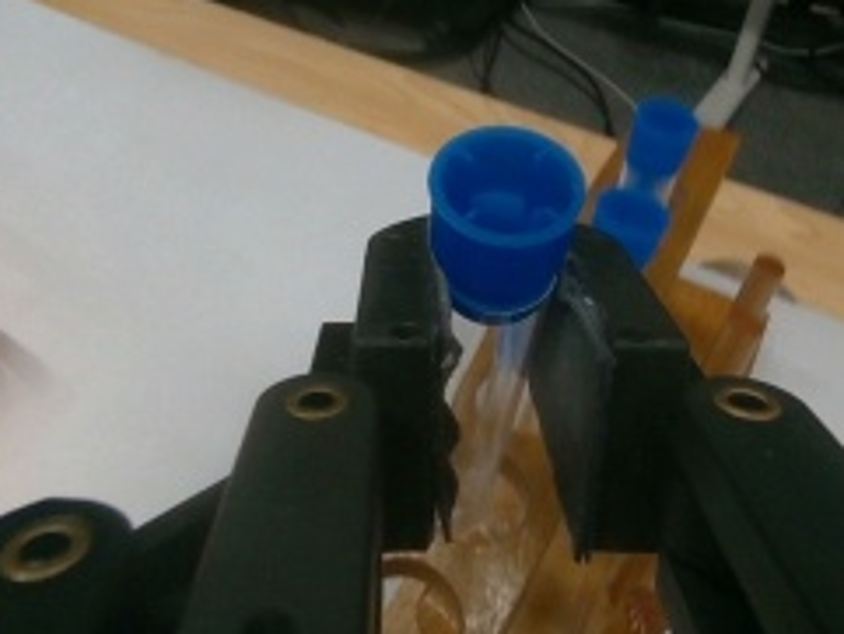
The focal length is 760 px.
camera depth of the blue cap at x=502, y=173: 76 mm
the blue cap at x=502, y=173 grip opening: 13 mm
